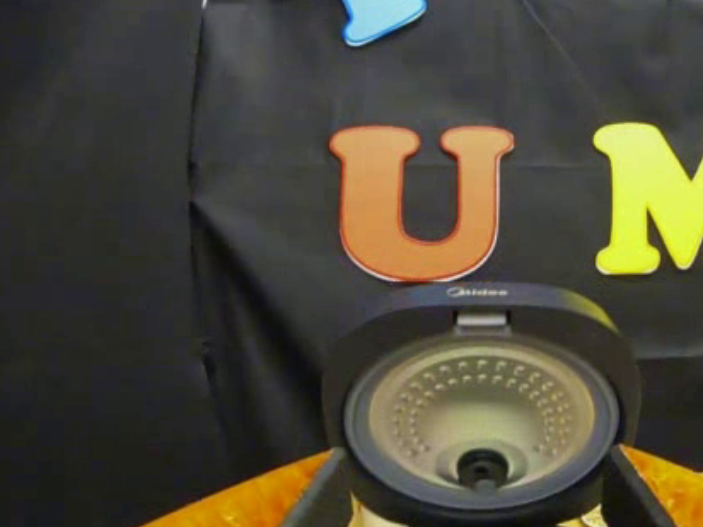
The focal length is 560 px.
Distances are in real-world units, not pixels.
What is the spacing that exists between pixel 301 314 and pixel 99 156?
467 millimetres

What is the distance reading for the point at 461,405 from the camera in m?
0.369

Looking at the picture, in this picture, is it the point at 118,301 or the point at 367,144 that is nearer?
the point at 118,301

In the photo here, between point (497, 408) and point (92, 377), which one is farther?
point (92, 377)

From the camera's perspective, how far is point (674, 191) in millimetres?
814

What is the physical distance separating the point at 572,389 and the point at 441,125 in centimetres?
69.2

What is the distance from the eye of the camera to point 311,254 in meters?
0.966

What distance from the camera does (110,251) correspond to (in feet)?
2.798

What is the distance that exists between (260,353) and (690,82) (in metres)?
0.978

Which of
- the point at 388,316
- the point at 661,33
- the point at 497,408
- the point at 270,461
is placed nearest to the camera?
the point at 388,316

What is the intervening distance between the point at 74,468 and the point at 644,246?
1.072m

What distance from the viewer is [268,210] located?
0.979m

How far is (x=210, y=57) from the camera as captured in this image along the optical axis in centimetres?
99.5

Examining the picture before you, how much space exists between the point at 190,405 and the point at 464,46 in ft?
2.958

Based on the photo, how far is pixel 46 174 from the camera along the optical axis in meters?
0.753

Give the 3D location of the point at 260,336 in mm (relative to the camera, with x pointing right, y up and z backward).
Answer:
(-175, -155, -1005)

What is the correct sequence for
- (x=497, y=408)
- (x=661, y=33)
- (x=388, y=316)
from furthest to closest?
(x=661, y=33)
(x=497, y=408)
(x=388, y=316)

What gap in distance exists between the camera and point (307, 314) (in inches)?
38.06

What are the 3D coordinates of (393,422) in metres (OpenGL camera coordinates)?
(0.025, -0.128, -0.373)

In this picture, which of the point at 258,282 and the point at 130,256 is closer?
the point at 130,256

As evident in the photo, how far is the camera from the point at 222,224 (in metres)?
0.987

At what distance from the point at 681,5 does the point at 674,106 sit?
0.774 feet

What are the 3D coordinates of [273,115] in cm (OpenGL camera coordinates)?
(-15.5, 30.6, -97.9)
